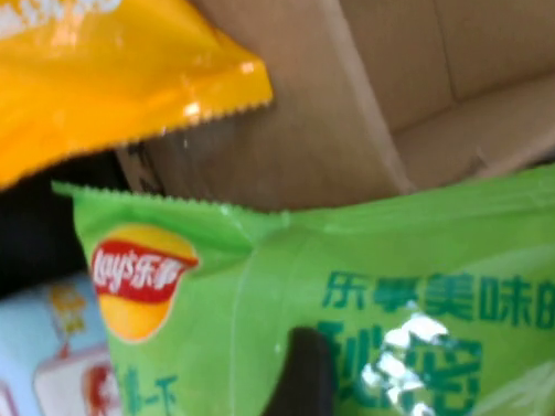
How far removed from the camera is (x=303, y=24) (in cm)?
15.8

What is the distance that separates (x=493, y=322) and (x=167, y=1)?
11.3cm

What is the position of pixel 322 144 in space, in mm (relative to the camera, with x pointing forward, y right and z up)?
(168, 11, 16)

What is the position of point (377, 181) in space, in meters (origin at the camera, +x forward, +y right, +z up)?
(0.157, 0.023, 0.006)

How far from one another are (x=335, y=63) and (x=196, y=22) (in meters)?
0.042

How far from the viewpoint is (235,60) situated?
0.577ft

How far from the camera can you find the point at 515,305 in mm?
107

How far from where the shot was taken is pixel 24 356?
0.194 m

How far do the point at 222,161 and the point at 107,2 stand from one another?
6.4cm

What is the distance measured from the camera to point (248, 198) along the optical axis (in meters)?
0.208

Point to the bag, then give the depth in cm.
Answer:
(417,296), 11.1 cm

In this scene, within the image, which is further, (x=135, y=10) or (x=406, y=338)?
(x=135, y=10)

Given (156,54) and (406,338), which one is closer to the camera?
(406,338)

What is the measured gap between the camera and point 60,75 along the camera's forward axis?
0.564 ft

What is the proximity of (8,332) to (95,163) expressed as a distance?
90 millimetres

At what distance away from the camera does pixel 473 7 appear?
13.21 inches

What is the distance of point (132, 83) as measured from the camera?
0.575 feet

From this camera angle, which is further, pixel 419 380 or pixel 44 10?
pixel 44 10
